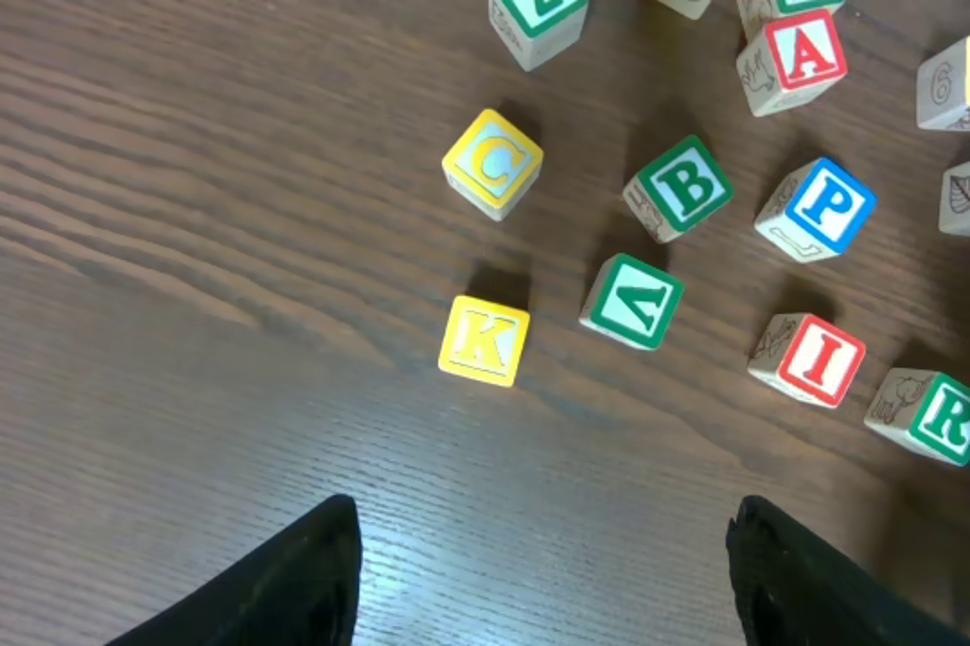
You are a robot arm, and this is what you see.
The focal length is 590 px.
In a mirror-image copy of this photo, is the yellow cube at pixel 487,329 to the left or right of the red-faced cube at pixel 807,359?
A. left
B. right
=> B
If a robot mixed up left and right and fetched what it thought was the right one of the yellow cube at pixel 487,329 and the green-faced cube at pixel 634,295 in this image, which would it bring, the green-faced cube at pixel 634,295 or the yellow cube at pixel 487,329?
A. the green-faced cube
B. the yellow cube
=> B
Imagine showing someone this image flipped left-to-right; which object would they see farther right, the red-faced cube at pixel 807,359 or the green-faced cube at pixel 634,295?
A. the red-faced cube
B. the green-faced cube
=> B
